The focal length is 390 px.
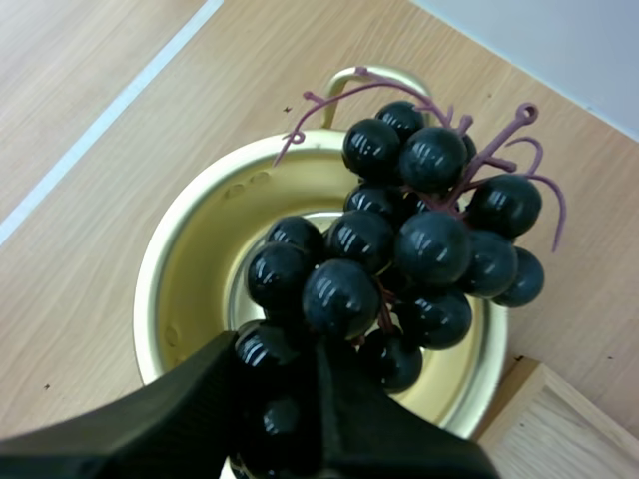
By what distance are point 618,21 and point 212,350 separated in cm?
31.8

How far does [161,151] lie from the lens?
274mm

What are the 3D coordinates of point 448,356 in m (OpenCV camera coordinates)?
(0.053, 0.047, 0.161)

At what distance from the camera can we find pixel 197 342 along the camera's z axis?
205 mm

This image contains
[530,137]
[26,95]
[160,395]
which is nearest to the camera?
[160,395]

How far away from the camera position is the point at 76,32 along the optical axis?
30.5 cm

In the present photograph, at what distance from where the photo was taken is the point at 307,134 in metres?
0.184

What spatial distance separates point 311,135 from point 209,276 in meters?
0.097

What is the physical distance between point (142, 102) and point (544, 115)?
0.279 meters

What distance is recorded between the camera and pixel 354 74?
0.168 meters

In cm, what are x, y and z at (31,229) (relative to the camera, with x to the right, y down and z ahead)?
(-20.9, -1.0, 27.5)

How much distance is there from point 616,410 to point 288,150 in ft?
0.733

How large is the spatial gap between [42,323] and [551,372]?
1.026 ft

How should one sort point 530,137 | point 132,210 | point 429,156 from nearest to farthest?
point 429,156, point 530,137, point 132,210

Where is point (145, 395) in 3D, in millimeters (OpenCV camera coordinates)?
(-35, 30, 75)

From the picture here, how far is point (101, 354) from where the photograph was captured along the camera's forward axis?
250 millimetres

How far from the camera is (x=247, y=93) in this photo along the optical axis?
274 millimetres

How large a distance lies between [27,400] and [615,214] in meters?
0.386

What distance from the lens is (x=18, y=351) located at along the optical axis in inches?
10.14

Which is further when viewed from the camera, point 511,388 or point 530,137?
point 530,137

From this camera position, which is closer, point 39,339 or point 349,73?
point 349,73

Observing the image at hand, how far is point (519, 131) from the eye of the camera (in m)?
0.245

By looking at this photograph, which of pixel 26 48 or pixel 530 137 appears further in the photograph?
pixel 26 48
